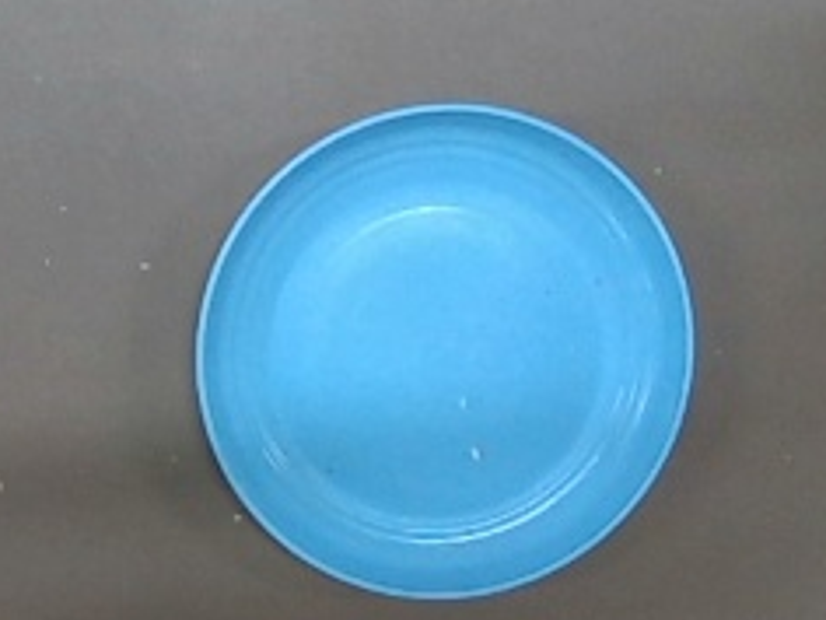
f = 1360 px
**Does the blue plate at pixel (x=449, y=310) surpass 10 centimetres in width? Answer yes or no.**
Yes.

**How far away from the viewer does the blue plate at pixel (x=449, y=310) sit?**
55.3 centimetres.

